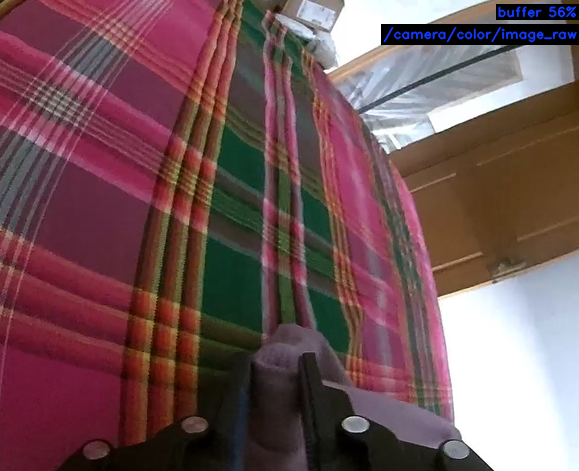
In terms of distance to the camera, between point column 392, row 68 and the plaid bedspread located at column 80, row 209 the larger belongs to point column 392, row 68.
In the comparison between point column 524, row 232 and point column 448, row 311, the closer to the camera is point column 524, row 232.
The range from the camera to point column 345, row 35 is 114cm.
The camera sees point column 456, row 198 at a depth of 155cm.
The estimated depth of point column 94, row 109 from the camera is 11cm.
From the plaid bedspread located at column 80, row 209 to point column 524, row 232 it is 161cm.
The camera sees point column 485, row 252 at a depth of 131cm.
